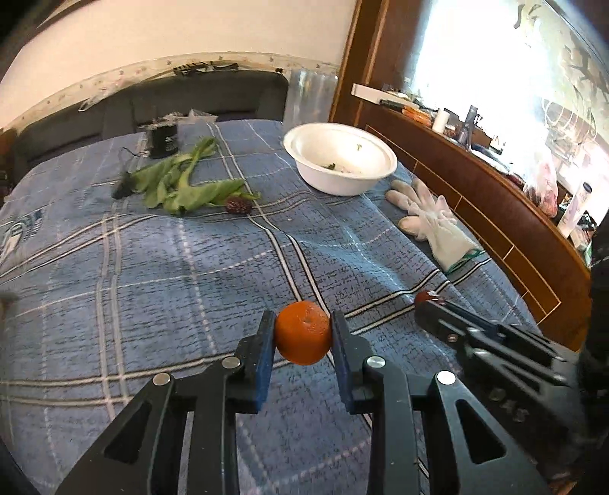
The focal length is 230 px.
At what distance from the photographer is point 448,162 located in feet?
1.71

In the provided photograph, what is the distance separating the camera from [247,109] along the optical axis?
983 millimetres

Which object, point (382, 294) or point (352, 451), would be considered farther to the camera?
point (382, 294)

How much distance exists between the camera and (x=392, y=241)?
9.02 inches

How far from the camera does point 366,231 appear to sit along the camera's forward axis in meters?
0.24

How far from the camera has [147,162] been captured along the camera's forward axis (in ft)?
0.93

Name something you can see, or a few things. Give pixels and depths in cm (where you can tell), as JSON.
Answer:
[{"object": "wooden ledge", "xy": [495, 198], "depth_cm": 41.4}, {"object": "white bowl", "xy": [340, 162], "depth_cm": 32.8}, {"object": "blue plaid cloth", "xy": [171, 274], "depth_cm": 16.1}, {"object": "green leaves", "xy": [184, 184]}, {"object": "orange mandarin", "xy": [303, 332], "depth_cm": 10.0}, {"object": "jujube", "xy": [423, 296], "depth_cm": 14.7}]

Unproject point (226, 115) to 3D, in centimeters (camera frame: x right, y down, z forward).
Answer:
(-37.8, -68.8, 95.9)

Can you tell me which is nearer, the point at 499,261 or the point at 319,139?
the point at 319,139

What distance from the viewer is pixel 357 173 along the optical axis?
0.32 metres

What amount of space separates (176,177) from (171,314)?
189mm

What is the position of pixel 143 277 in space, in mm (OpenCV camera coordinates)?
(-125, 16, 152)

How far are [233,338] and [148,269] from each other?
0.09 meters

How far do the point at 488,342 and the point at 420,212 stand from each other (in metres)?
0.20

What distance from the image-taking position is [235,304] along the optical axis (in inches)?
6.19

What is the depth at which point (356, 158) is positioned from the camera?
0.32m

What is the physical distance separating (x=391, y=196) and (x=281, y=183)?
0.483 feet

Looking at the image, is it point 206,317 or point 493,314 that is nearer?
point 206,317
